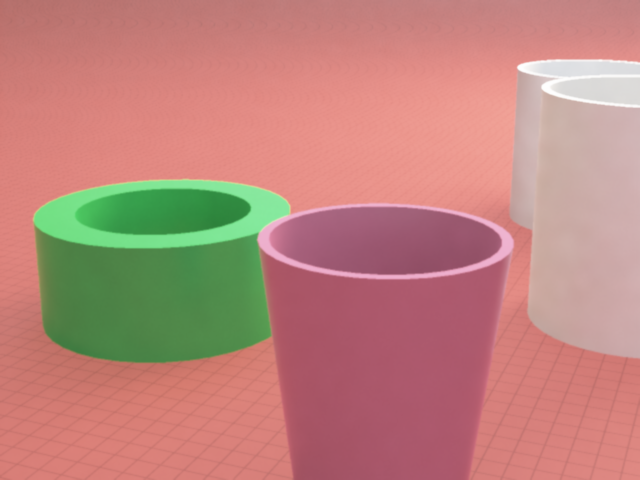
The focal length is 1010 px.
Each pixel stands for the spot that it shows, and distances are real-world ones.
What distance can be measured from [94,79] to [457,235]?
923 mm

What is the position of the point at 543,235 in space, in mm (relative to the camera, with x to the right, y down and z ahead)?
(94, -2, 424)

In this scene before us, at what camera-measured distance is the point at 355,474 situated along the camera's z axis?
0.267 metres

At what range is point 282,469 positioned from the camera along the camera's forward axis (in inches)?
12.69

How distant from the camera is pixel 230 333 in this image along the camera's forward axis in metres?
0.408

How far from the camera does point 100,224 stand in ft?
1.514

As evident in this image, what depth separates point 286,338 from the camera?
0.868ft

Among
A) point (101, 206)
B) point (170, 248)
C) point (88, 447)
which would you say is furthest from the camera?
point (101, 206)

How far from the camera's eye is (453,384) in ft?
0.852

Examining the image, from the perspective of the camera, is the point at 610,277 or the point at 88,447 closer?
the point at 88,447

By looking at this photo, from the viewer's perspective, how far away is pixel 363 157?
0.759 m

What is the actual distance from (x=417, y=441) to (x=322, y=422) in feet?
0.083

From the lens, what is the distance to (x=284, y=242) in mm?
289

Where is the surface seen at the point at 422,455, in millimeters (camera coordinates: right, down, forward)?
(27, 57, 265)

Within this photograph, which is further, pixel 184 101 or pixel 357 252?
pixel 184 101

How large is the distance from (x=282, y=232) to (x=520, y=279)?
236 mm

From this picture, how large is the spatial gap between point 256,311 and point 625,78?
0.649ft

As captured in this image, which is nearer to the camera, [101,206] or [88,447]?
[88,447]

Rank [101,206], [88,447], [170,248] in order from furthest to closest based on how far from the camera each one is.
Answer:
1. [101,206]
2. [170,248]
3. [88,447]

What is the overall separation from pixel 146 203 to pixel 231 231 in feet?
0.270

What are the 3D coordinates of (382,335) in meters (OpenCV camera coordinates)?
(0.015, 0.024, 0.248)

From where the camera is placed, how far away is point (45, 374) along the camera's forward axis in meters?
0.391

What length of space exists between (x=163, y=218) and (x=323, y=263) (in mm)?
192
